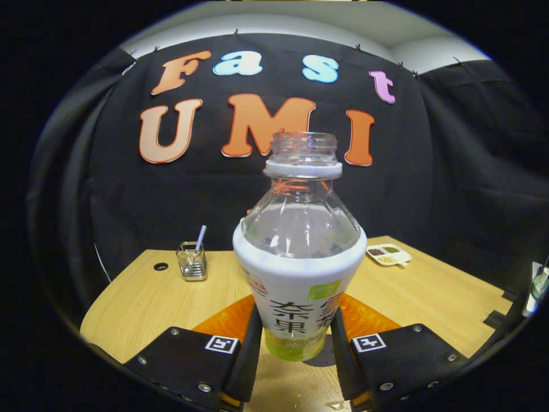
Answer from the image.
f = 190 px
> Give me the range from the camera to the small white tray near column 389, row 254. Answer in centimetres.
~58.0 centimetres
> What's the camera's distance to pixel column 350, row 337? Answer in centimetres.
~7.0 centimetres
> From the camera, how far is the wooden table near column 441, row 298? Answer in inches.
~11.6 inches
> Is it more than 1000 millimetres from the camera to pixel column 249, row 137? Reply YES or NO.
NO
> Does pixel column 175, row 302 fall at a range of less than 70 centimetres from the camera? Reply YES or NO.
YES
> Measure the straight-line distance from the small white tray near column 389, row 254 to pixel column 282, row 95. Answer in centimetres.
~84.3 centimetres
